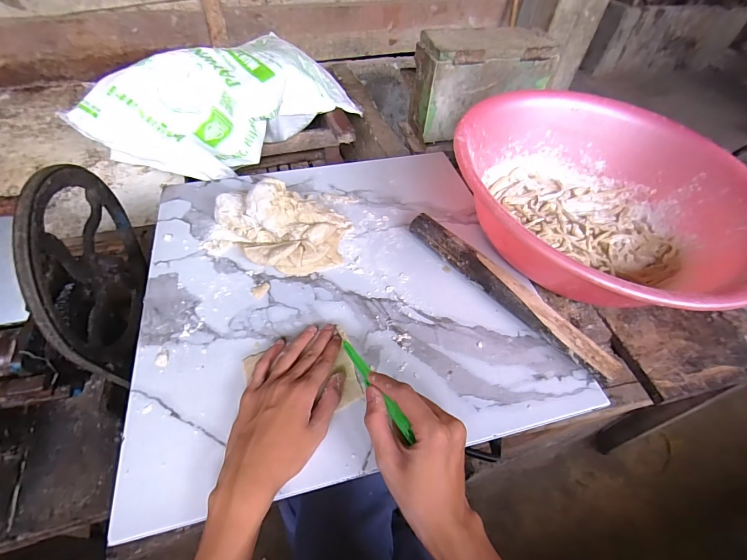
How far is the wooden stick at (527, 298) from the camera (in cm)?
46.4
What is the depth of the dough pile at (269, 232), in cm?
49.8
